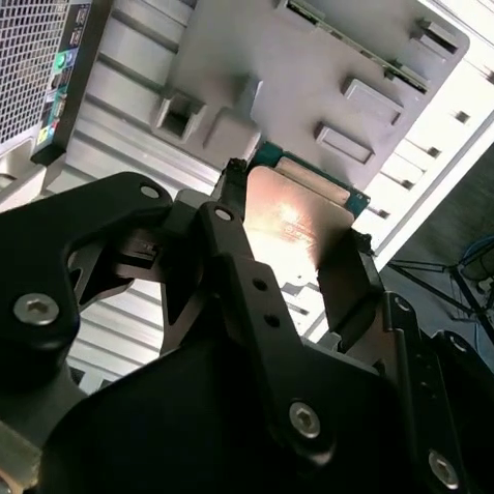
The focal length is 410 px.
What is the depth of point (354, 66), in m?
0.356
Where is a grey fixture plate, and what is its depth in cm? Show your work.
Location: (326, 104)
Edge pixels: (174, 64), (429, 100)
Size in pixels = sqrt((429 - 174)^2 + (100 - 64)^2) = 258 px
Actual size: about 22.9 cm
Depth = focal length * actual size / size in pixels = 410 * 22.9 / 258 = 36.4 cm
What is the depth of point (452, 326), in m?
1.619
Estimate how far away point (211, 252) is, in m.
0.094
